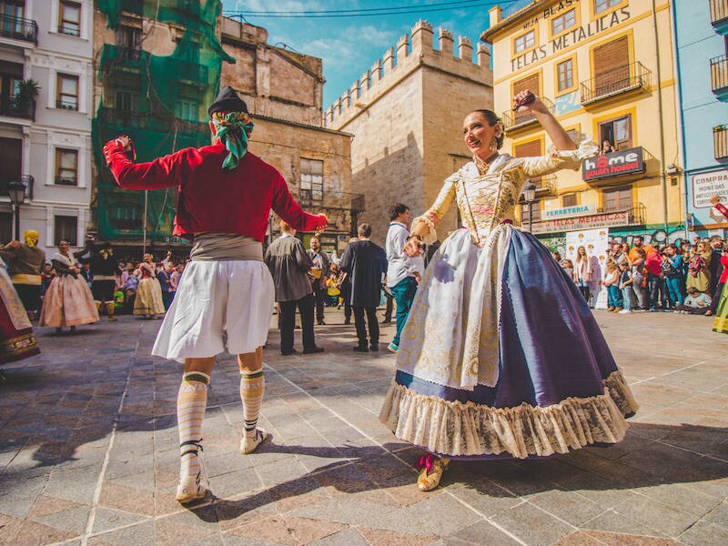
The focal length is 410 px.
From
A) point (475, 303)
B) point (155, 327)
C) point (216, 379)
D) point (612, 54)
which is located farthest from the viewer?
point (612, 54)

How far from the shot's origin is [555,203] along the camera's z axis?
1994 centimetres

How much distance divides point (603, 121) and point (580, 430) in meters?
20.8

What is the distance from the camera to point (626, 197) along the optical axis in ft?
57.5

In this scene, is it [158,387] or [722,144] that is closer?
[158,387]

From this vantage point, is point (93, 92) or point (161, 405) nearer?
point (161, 405)

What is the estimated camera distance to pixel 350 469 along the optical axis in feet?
7.12

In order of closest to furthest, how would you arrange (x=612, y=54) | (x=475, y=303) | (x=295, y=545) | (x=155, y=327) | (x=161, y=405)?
(x=295, y=545)
(x=475, y=303)
(x=161, y=405)
(x=155, y=327)
(x=612, y=54)

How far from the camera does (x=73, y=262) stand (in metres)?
8.08

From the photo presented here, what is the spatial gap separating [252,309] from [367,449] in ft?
3.53

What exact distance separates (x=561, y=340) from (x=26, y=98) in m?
23.3

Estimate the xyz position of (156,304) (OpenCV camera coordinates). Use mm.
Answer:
(-5744, 869, 11385)

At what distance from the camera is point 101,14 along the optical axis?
19540 millimetres

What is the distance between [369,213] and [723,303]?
22.3m

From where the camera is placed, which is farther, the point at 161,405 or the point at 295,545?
the point at 161,405

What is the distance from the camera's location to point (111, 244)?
1839 cm

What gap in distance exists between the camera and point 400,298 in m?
5.73

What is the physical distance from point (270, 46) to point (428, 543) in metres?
27.3

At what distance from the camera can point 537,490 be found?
6.20 ft

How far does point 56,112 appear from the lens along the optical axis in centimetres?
1841

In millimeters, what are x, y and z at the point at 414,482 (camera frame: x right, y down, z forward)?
(249, 1031, 1993)

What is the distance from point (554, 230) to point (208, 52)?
64.1 feet

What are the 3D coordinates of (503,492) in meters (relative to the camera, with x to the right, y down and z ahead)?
(0.65, 1.03, 1.88)
